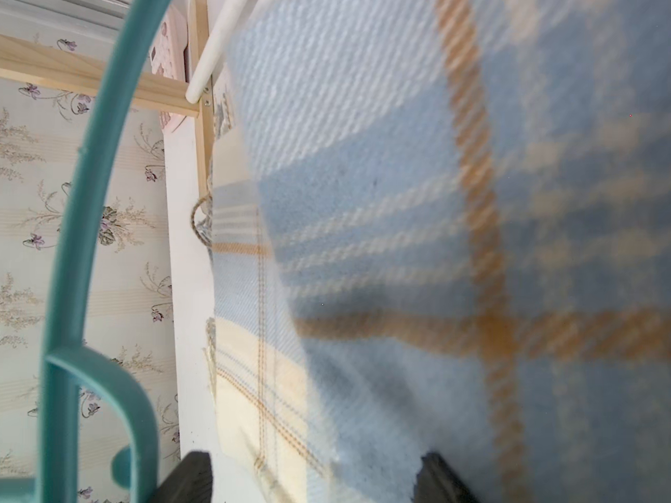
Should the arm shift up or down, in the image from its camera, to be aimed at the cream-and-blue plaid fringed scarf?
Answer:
Up
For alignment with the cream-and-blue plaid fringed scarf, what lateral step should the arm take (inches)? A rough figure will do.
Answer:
Right 2in
